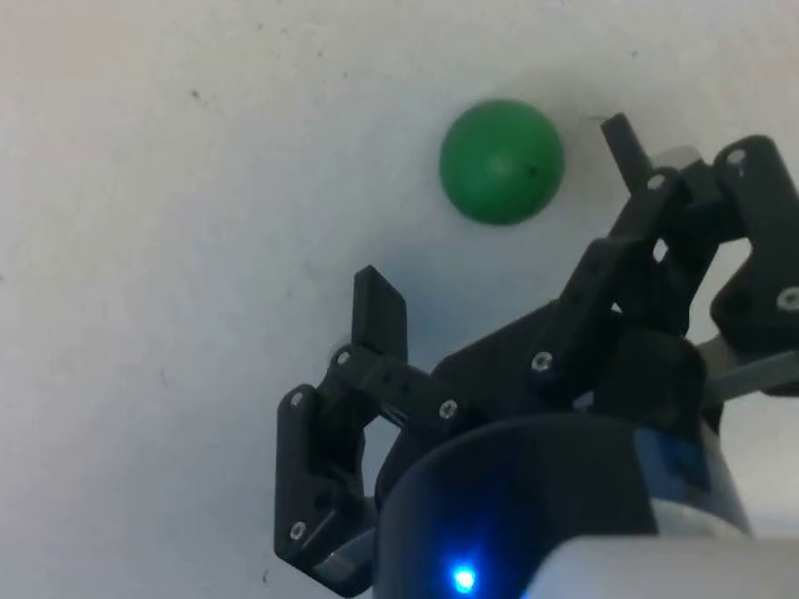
I'm curious how wide the green ball at (501, 161) is. Answer: 4.3 centimetres
